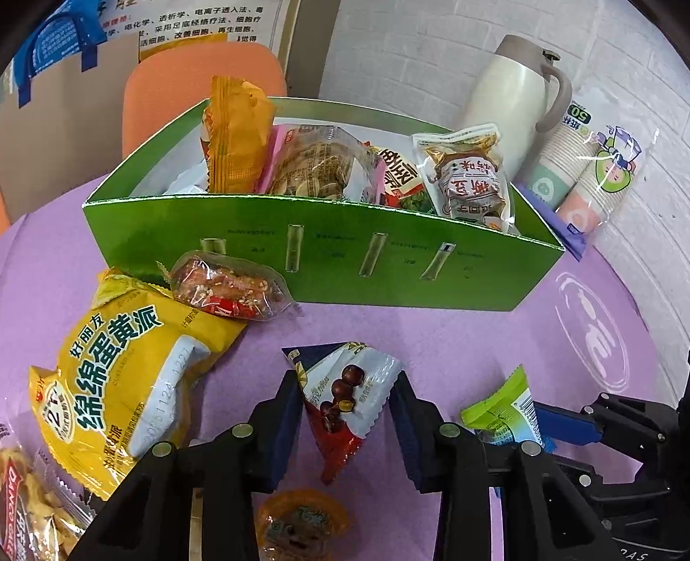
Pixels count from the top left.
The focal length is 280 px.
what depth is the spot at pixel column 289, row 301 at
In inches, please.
around 5.7 inches
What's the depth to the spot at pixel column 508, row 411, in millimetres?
around 107 millimetres
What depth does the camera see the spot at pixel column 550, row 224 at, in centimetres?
around 32.3 centimetres
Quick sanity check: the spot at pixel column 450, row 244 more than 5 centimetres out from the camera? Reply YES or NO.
YES
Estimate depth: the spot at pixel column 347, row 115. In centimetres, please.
around 25.4 centimetres
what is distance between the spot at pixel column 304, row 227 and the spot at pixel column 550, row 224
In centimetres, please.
around 38.5 centimetres
